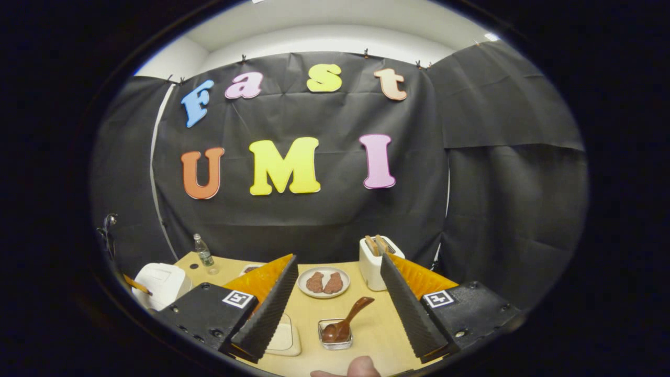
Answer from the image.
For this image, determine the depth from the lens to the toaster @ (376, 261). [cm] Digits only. 47.4
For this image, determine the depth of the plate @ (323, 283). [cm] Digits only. 56.4
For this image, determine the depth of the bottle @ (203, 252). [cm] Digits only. 49.9
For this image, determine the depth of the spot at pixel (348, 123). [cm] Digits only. 82.2
